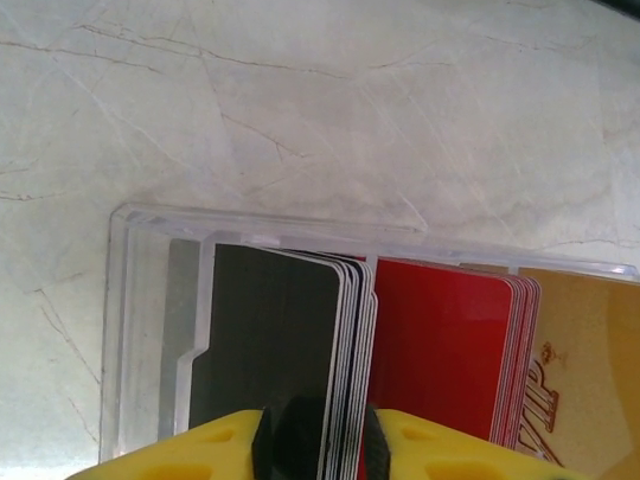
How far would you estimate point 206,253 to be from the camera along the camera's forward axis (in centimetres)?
13.4

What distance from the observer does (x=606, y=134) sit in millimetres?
193

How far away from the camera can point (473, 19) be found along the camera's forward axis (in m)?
0.162

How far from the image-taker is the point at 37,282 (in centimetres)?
11.8

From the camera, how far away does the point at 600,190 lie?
0.195 metres

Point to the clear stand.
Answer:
(139, 328)

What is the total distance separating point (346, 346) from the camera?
0.270 feet

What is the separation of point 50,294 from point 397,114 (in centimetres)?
11.6

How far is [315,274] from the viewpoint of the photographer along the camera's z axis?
8.8cm

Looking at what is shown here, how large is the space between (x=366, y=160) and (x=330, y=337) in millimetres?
82

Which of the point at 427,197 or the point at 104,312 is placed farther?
the point at 427,197

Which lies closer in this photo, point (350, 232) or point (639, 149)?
point (350, 232)

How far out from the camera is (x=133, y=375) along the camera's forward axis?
0.130 metres

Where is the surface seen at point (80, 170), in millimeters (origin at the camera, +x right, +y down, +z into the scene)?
(-62, -18, 119)

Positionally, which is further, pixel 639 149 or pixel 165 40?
pixel 639 149

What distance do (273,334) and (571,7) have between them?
169mm

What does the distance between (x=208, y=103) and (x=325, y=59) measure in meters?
0.039

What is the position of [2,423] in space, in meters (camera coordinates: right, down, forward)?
(-0.083, 0.048, 0.118)
